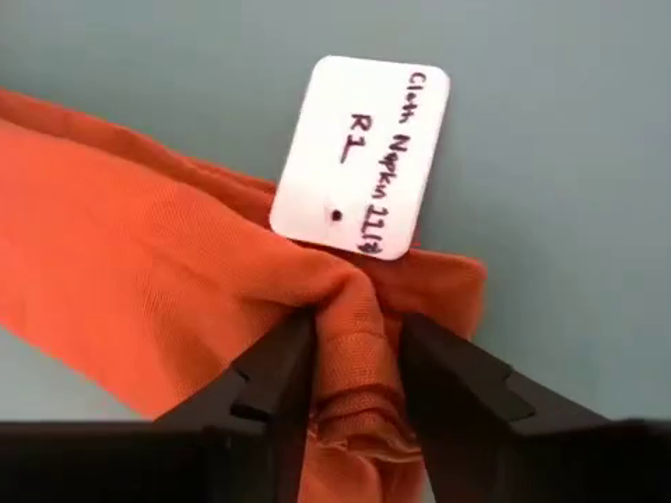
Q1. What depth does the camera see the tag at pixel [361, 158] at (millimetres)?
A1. 125

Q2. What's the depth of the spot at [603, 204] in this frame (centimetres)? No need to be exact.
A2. 12

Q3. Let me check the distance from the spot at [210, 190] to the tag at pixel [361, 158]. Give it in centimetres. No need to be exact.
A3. 5

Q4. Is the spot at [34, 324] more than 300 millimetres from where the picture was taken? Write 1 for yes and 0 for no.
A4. 0

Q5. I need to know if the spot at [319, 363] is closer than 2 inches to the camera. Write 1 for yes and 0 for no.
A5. 0

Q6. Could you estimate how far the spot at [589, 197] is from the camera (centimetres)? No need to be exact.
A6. 12

